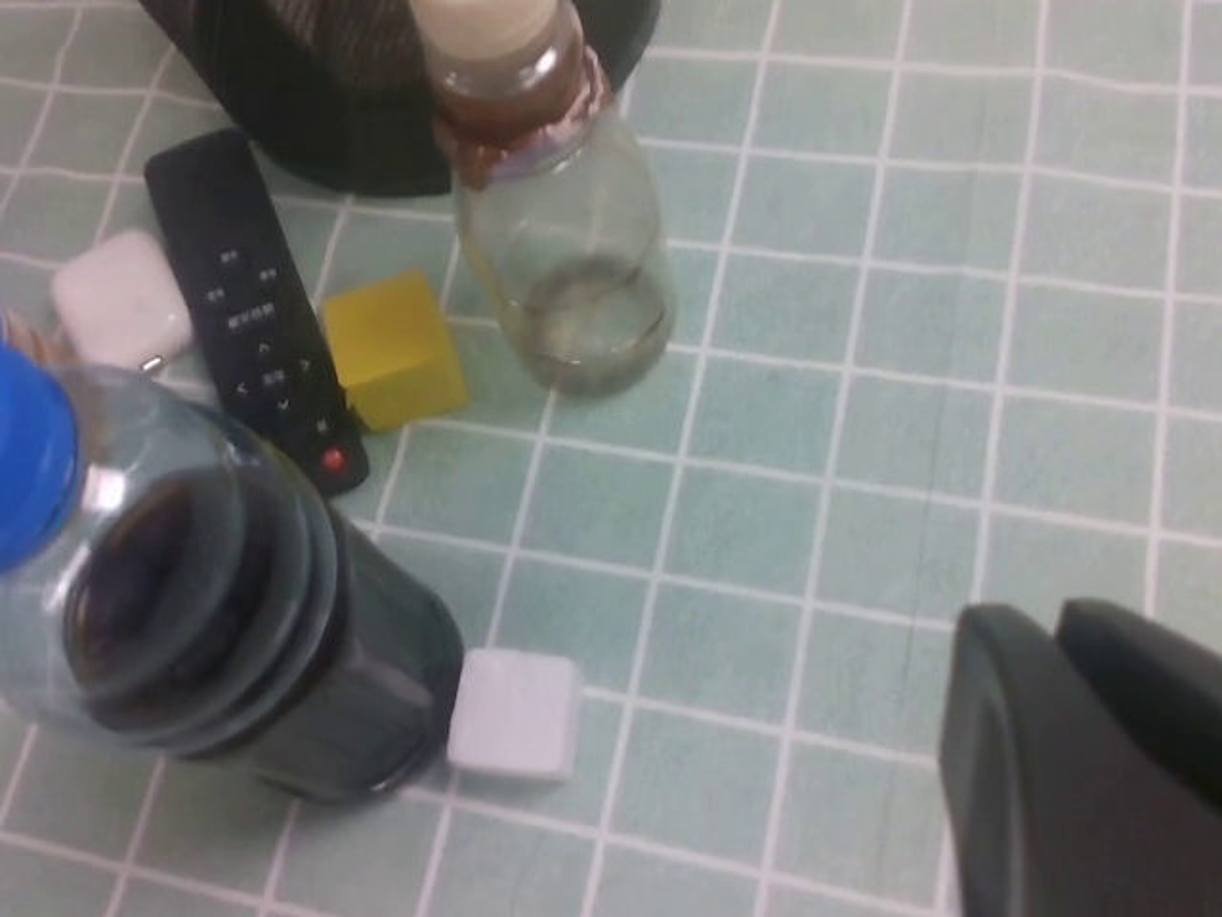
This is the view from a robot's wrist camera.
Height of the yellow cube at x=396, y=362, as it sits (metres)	0.036
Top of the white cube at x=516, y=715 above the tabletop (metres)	0.028
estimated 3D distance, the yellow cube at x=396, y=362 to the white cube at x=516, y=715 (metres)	0.122
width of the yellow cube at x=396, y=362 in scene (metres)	0.038
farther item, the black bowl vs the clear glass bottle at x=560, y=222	black bowl
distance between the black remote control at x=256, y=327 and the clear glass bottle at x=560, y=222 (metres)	0.156
